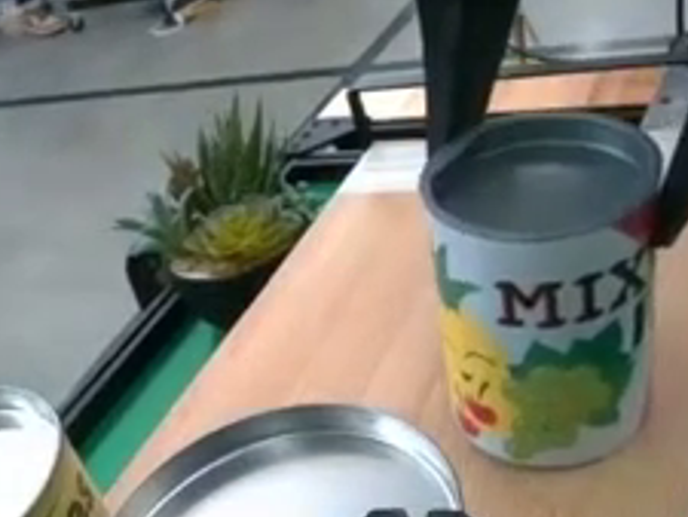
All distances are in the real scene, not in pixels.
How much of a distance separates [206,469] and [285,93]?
3.091 m

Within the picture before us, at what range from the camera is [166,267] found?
70.1 centimetres

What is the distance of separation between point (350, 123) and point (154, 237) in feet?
0.868

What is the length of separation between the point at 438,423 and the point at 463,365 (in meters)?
0.047

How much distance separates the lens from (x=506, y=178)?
0.279 m

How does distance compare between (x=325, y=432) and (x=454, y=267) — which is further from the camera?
(x=454, y=267)

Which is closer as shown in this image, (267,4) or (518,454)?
(518,454)

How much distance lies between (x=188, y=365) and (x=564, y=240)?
43.8 centimetres

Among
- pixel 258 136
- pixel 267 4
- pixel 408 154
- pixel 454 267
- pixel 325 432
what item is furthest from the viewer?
pixel 267 4

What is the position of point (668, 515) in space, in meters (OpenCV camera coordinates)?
(0.088, 0.070, 0.266)

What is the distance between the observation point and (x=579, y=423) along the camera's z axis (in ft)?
0.913

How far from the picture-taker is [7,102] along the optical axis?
3.902 meters

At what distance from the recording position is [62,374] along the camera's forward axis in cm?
220.4

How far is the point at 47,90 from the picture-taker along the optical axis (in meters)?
3.876

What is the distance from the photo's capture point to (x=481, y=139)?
290 mm

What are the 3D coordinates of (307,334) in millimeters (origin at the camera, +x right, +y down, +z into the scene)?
(-15, 31, 387)

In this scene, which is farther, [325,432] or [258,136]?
[258,136]

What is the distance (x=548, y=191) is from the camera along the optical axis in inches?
10.59

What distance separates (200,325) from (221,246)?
77 millimetres

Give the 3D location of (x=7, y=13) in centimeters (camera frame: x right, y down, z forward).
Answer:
(-156.1, -111.9, 471.4)

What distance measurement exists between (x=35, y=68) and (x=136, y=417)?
149.49 inches

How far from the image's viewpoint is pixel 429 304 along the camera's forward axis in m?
0.383

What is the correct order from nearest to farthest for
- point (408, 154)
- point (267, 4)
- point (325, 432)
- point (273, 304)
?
point (325, 432)
point (273, 304)
point (408, 154)
point (267, 4)
